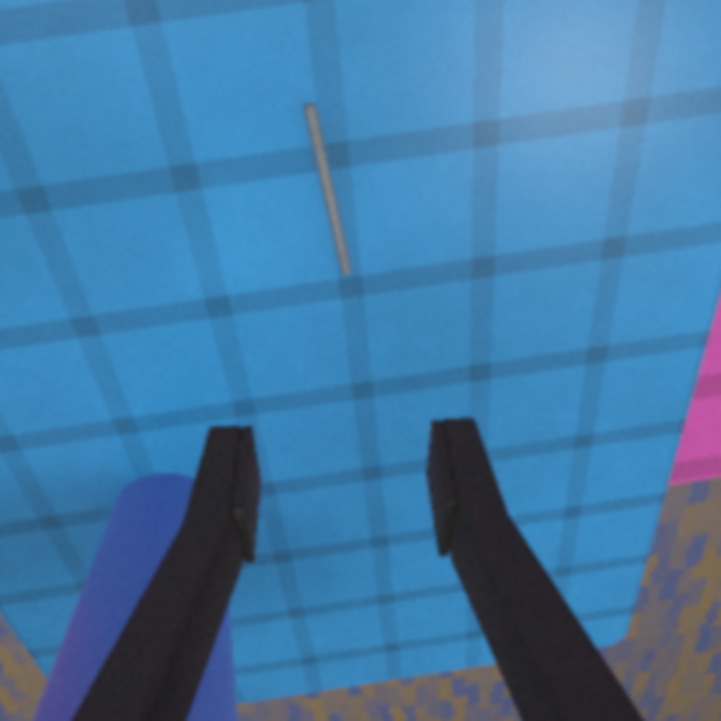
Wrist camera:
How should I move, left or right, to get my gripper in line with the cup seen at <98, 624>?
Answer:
left
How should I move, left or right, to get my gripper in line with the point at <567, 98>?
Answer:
right
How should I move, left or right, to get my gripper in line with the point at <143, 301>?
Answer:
left
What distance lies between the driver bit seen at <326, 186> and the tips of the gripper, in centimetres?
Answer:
10.9 centimetres
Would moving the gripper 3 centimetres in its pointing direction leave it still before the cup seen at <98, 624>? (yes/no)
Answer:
no
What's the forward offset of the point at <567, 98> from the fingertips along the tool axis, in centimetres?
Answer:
12.2 centimetres
